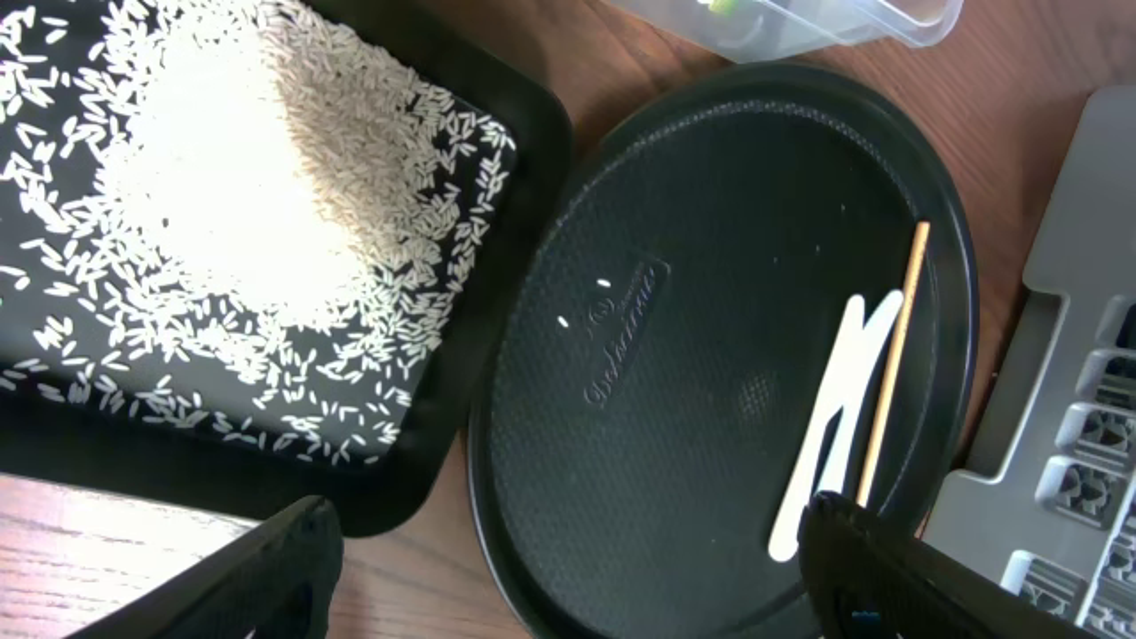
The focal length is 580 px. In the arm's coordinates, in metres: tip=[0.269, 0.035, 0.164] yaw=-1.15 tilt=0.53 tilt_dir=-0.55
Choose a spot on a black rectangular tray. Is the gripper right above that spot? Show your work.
Black rectangular tray: pixel (68, 444)
Where the gripper would land: (393, 335)
Offset right in the picture ≈ -0.114 m
Offset up in the picture ≈ -0.029 m
Picture right, in the arm's axes = (cos(yaw), sin(yaw)) = (cos(-1.15), sin(-1.15)) = (0.408, -0.913)
Picture up, in the arm's axes = (-sin(yaw), cos(yaw)) = (0.913, 0.408)
Move = offset right × picture right + offset up × picture up = -0.114 × (0.408, -0.913) + (-0.029) × (0.913, 0.408) = (-0.073, 0.092) m
Goal = tip + move = (0.269, 0.035) + (-0.073, 0.092) = (0.196, 0.127) m
Distance to move = √((-0.073)² + 0.092²) = 0.117 m
Lined up (within 0.02 m)? 0.117 ≥ 0.02, so no
